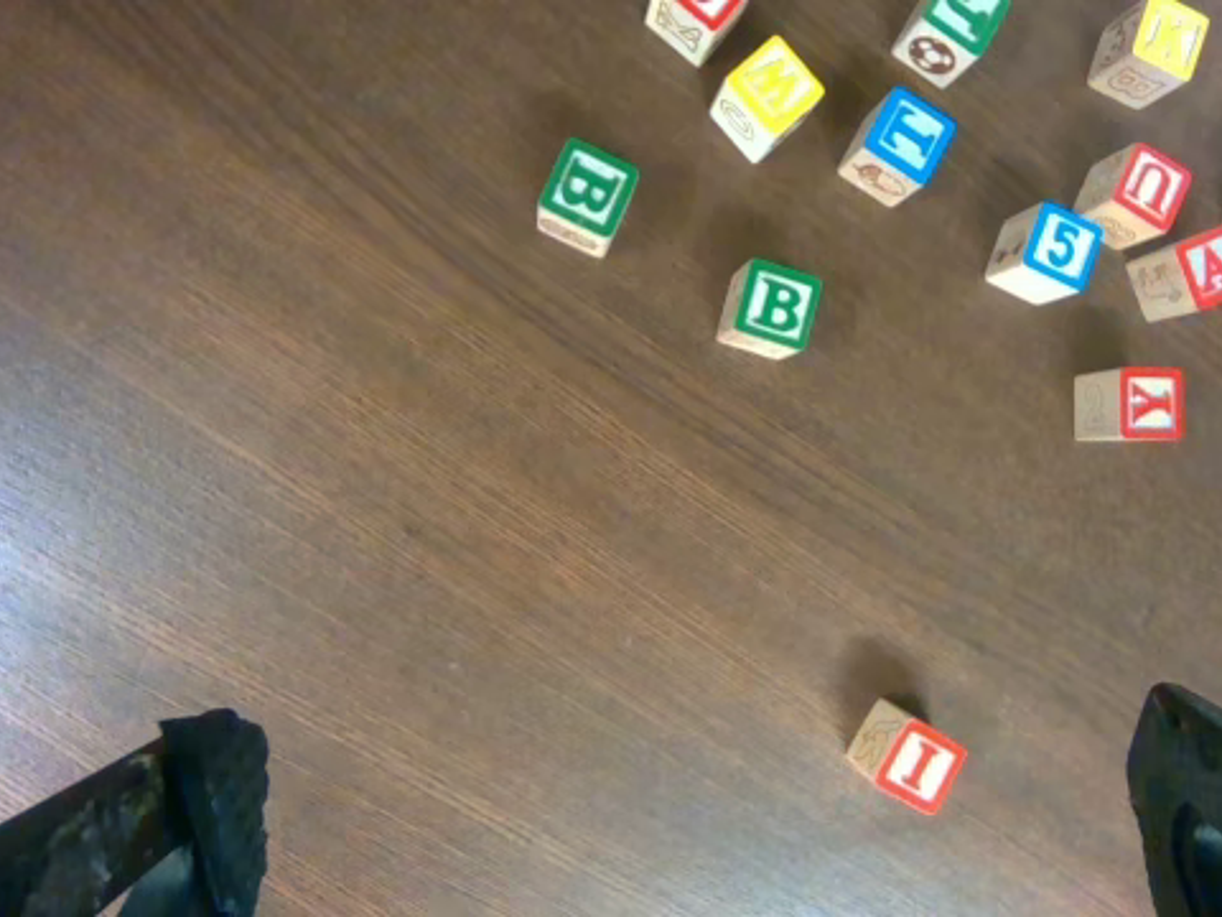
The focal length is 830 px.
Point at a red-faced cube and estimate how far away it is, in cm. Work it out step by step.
Position in the image: (1126, 398)
Opposite edges: (1130, 368), (1130, 441)
Size in the image = 441 - 368 = 73 px
Physical size ~ 3.1 cm
Distance from the camera = focal length * physical size / size in the image = 830 * 3.1 / 73 = 35.2 cm
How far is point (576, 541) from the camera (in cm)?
34.1
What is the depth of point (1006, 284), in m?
0.366
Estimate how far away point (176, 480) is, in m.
0.316
